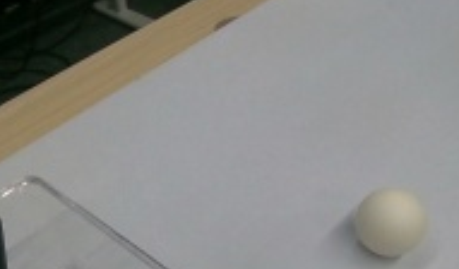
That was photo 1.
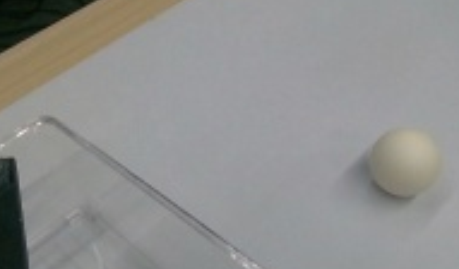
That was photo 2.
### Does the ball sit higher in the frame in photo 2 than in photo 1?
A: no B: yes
B

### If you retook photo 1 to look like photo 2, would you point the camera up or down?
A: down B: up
A

